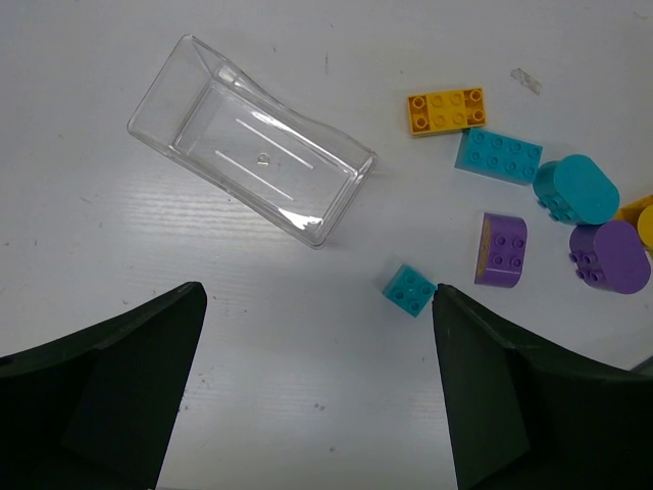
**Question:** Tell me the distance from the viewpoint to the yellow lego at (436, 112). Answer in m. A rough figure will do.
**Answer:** 0.32 m

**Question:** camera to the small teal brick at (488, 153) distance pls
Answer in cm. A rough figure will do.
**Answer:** 33 cm

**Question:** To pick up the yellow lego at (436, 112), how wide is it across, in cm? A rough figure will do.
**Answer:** 3 cm

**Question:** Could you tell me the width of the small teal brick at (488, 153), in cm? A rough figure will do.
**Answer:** 3 cm

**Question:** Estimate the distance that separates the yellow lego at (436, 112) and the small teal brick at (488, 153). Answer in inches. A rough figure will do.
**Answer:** 2 in

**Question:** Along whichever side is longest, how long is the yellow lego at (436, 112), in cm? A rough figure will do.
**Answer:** 6 cm

